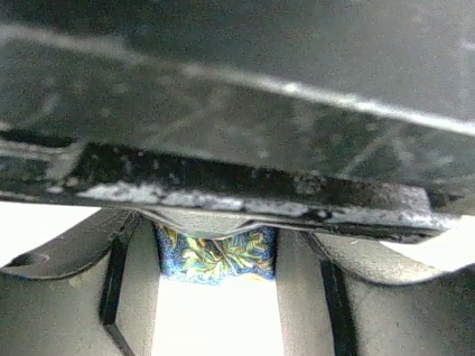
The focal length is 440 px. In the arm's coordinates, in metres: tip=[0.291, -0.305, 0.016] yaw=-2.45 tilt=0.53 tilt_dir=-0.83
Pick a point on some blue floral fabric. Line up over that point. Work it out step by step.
Blue floral fabric: at (191, 260)
Going straight down, the gripper lands at: (218, 171)
Offset right in the image: about -0.007 m
Offset up in the image: about -0.013 m
Image right, in the arm's axes = (cos(yaw), sin(yaw)) = (cos(-2.45), sin(-2.45)) = (-0.770, -0.638)
Image up, in the arm's axes = (-sin(yaw), cos(yaw)) = (0.638, -0.770)
Move = offset right * image right + offset up * image up = -0.007 * (-0.770, -0.638) + (-0.013) * (0.638, -0.770) = (-0.003, 0.014) m
New position = tip + move = (0.291, -0.305) + (-0.003, 0.014) = (0.288, -0.291) m
Length of the move = sqrt((-0.003)^2 + 0.014^2) = 0.014 m
Lined up before the move (within 0.02 m)? 0.014 < 0.02, so yes
